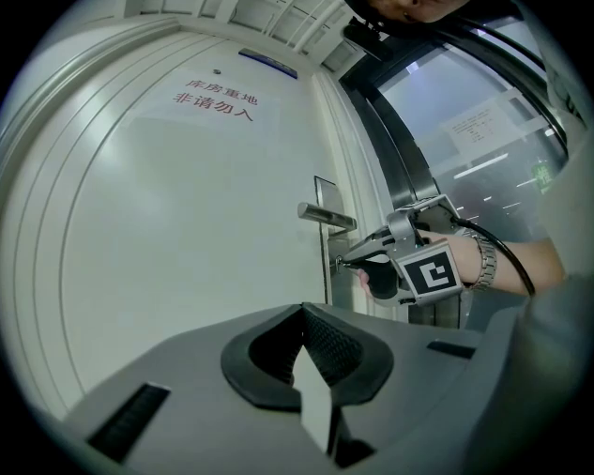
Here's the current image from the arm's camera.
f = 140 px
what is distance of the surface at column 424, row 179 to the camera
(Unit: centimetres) 47.1 cm
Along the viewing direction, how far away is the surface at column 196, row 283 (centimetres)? 15.2 cm
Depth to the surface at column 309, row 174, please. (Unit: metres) 0.302 m
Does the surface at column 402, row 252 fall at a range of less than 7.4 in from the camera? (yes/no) yes
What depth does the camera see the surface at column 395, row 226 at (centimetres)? 15.2 cm
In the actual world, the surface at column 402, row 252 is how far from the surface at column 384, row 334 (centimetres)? 9.6 cm
